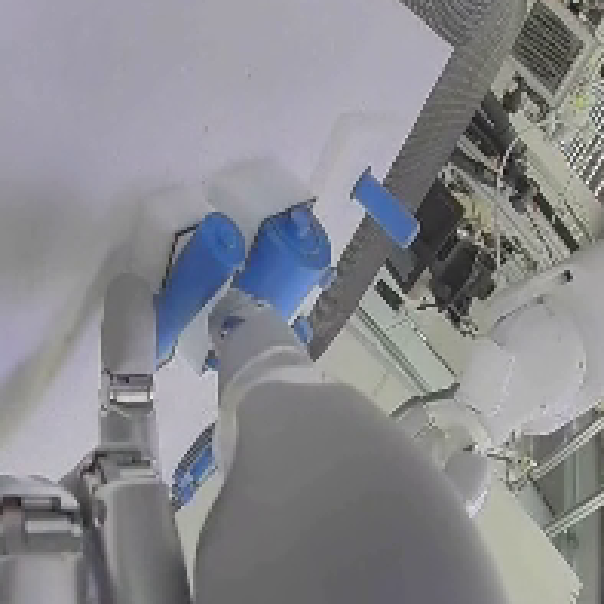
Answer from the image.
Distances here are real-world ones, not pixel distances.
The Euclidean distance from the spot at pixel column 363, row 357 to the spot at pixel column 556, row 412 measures 0.970 m.
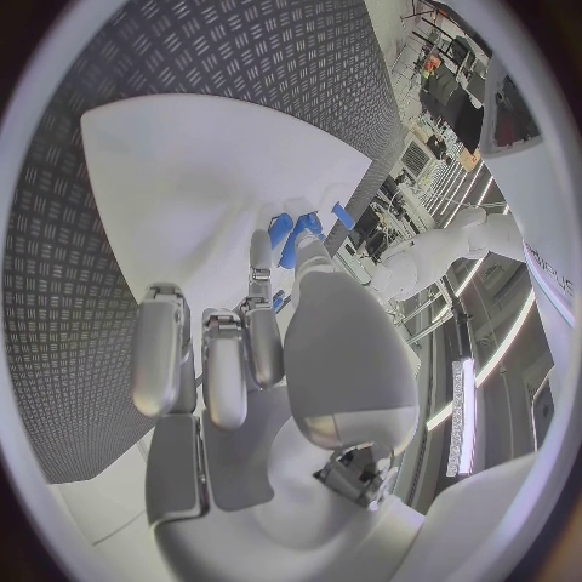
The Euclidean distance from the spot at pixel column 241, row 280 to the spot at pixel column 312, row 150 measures 0.140 m.
